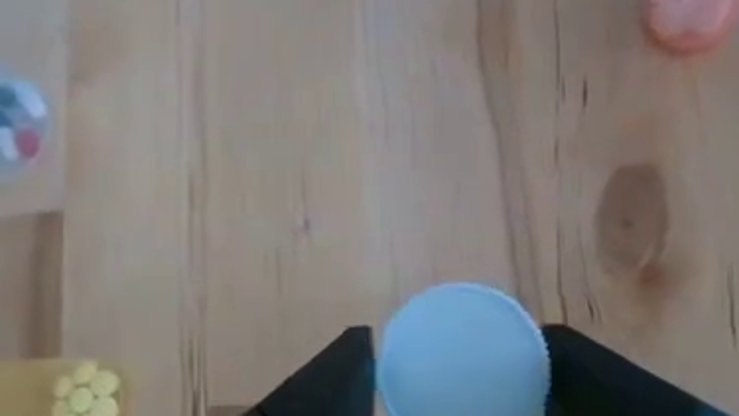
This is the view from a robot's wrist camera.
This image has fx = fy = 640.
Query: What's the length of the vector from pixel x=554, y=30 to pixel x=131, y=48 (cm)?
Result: 12.1 centimetres
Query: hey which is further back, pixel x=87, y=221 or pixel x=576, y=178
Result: Pixel x=87, y=221
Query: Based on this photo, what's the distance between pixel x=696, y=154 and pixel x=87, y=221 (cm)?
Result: 16.3 centimetres
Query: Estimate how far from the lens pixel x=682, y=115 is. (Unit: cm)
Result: 15.0 centimetres
